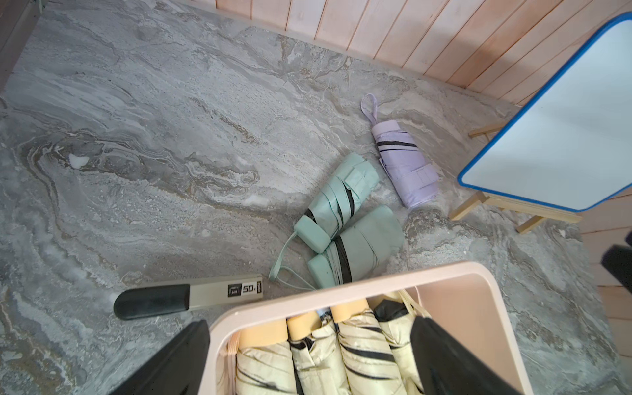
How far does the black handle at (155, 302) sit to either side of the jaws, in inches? left 6.0 inches
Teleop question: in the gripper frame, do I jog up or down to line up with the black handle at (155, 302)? down
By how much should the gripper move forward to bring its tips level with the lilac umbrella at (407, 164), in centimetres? 30.7 centimetres
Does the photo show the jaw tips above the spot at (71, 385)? yes
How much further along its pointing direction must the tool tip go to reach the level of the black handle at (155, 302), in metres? 0.092 metres
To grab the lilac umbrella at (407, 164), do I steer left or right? right
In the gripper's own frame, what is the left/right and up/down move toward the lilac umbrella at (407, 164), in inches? right 6.6 inches, then down 1.2 inches
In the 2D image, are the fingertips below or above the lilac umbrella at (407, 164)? below
